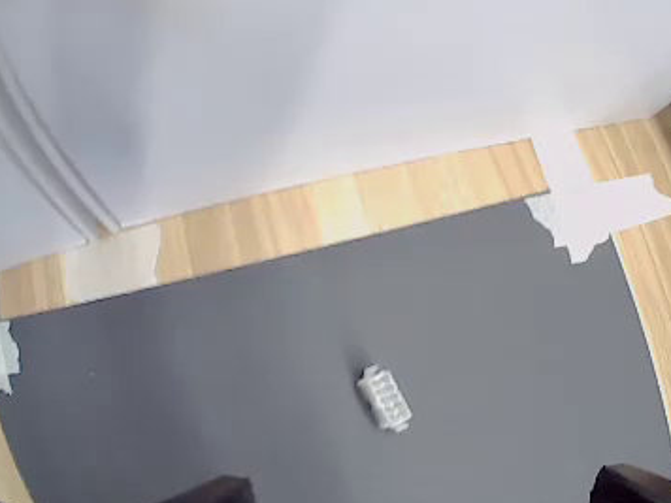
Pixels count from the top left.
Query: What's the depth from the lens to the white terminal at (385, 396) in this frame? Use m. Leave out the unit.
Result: 0.213
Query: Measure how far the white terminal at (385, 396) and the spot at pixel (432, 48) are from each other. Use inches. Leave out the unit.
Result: 5.4
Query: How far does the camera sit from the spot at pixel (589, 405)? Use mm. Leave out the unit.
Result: 239
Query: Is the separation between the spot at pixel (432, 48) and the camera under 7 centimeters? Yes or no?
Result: no
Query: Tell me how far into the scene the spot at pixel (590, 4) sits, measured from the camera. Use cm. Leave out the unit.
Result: 15.3
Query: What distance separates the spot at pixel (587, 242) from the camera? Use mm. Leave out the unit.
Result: 266
